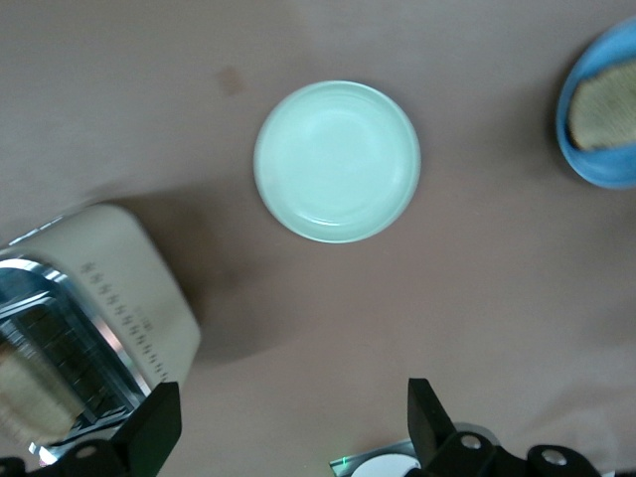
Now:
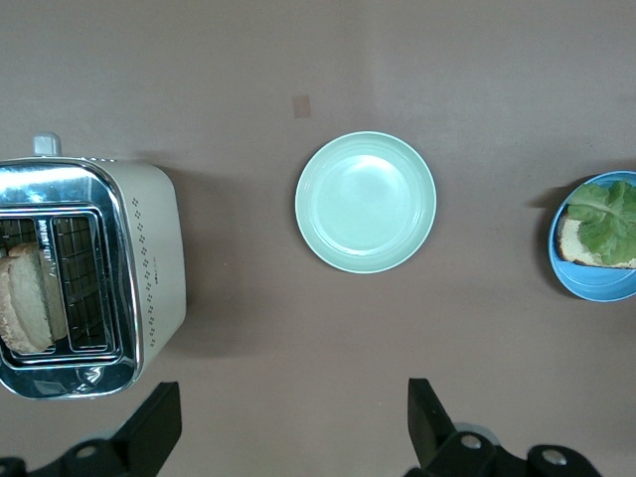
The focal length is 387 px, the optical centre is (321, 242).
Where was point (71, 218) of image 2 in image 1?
[30, 309]
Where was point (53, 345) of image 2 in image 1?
[75, 423]
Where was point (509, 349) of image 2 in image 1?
[539, 260]
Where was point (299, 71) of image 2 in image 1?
[212, 40]
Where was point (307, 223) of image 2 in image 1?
[283, 206]
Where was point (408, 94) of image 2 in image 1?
[346, 20]
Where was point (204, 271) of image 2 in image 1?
[201, 284]
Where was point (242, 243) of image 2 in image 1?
[228, 246]
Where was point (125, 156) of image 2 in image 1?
[74, 201]
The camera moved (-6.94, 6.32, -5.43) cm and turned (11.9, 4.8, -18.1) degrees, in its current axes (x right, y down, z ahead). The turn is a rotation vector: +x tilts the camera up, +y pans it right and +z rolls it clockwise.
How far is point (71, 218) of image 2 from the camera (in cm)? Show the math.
In image 1: (30, 309)
Lens distortion: small
With the camera's turn undone = (30, 309) rotated by (-11.9, -4.8, 18.1) degrees = (-56, 290)
Disparity in x = -56 − 71 = -127 px
Pixels from centre = -56 − 321 = -377 px
Depth = (focal length × move right − pixels from centre × move ahead) ÷ disparity = (387 × (-6.94) − (-377) × (-5.43)) ÷ (-127) = (-2685.78 − 2047.11) ÷ (-127) = -4732.89 ÷ (-127) = 37.3 cm
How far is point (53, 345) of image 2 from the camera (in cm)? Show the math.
In image 1: (75, 423)
Lens distortion: small
With the camera's turn undone = (75, 423) rotated by (-11.9, -4.8, 18.1) degrees = (-72, 436)
Disparity in x = -72 − 53 = -125 px
Pixels from centre = -72 − 321 = -393 px
Depth = (focal length × move right − pixels from centre × move ahead) ÷ disparity = (387 × (-6.94) − (-393) × (-5.43)) ÷ (-125) = (-2685.78 − 2133.99) ÷ (-125) = -4819.77 ÷ (-125) = 38.6 cm
